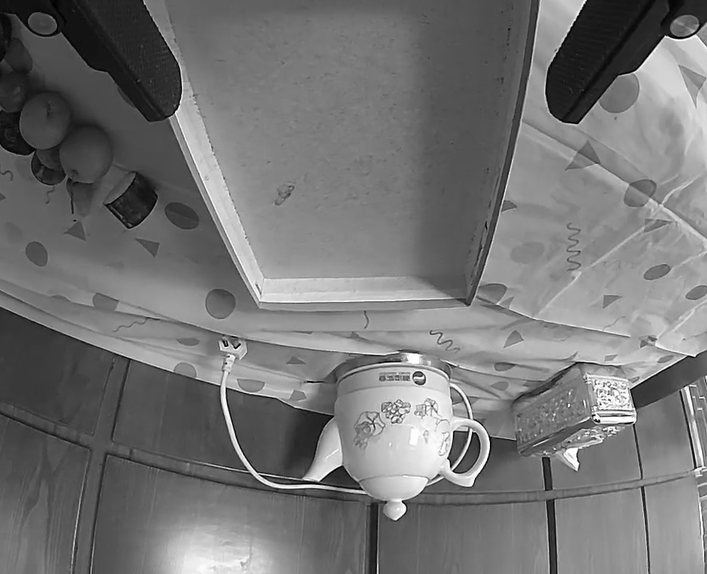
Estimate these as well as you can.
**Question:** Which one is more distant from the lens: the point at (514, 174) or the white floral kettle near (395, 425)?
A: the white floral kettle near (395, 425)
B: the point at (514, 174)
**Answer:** A

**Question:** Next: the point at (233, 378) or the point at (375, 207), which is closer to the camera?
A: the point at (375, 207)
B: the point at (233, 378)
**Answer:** A

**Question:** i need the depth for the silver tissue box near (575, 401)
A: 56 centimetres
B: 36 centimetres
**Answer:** A

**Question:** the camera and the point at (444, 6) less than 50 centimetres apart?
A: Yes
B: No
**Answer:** A

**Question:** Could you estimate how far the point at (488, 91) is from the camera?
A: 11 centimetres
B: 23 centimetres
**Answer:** B

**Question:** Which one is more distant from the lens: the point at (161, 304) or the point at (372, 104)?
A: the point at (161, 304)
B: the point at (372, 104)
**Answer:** A

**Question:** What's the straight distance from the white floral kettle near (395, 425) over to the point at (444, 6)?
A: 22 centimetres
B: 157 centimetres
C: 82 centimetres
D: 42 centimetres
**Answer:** D

